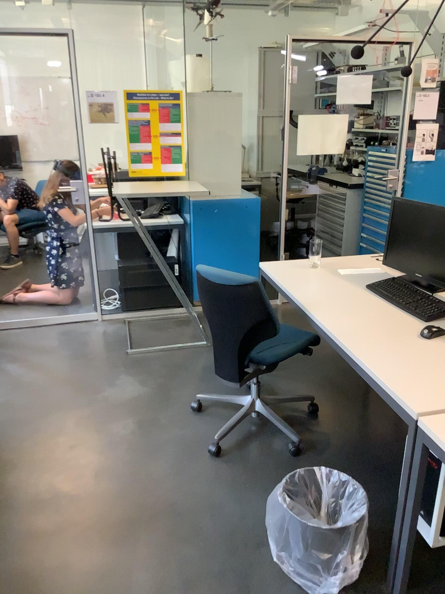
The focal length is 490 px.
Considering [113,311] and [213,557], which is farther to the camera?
[113,311]

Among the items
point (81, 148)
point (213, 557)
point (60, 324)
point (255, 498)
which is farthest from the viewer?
point (60, 324)

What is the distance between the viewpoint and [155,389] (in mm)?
2963

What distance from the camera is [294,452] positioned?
93.5 inches

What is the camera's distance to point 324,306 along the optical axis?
7.32 feet

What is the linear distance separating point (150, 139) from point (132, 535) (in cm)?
269

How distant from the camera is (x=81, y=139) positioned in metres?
3.51

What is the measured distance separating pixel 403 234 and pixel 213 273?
113 cm

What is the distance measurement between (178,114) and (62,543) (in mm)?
2934

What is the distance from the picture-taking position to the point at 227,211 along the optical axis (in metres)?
3.99

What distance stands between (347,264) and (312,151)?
1.52 meters

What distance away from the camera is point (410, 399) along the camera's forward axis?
1514 millimetres

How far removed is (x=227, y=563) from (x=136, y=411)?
3.64 feet

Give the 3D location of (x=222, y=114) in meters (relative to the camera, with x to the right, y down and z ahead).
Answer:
(0.01, -1.34, 3.76)

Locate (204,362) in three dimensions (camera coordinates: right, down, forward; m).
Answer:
(-0.12, 0.48, 3.29)

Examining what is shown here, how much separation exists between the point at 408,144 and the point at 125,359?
115 inches

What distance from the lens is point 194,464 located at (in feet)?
7.62

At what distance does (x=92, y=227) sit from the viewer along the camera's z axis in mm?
3914

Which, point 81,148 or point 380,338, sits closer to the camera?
point 380,338

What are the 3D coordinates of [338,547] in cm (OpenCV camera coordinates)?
(39, 86, 165)

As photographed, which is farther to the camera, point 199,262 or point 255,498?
point 199,262

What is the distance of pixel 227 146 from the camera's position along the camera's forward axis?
3834 millimetres

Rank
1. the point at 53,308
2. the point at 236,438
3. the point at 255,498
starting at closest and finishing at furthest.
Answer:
the point at 255,498
the point at 236,438
the point at 53,308
